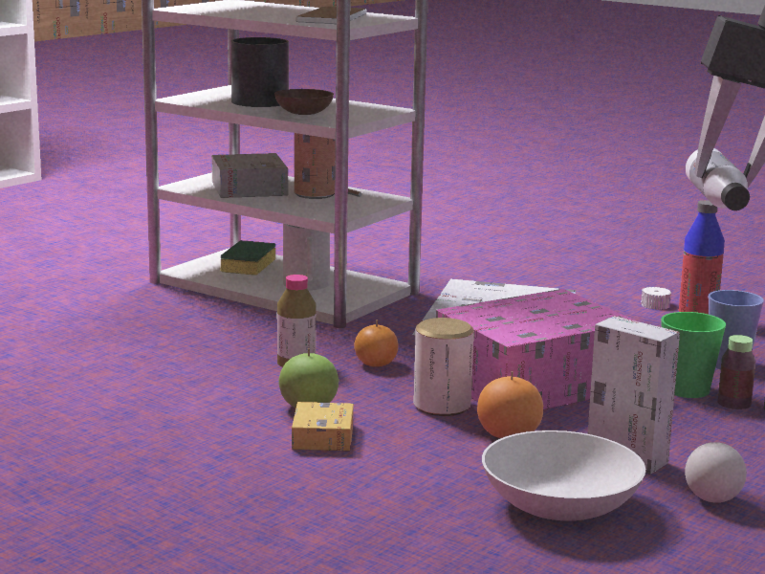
Need depth of the box at (322, 426) from the camera. Answer in m. A rough figure will do.
1.7 m
Is the can at (314, 166) nearer the camera than the spot at pixel (209, 71), or is it the reverse?
The can at (314, 166)
The spot at pixel (291, 173) vs the gear at (656, 298): is the first one nearer the camera? Write 1 for yes and 0 for no.
0
Check whether the distance from the camera to the spot at pixel (380, 329) is below 0.8 m. Write 1 for yes and 0 for no.
0
Depth comparison between the spot at pixel (564, 358) and the spot at pixel (282, 195): which is farther?
The spot at pixel (282, 195)
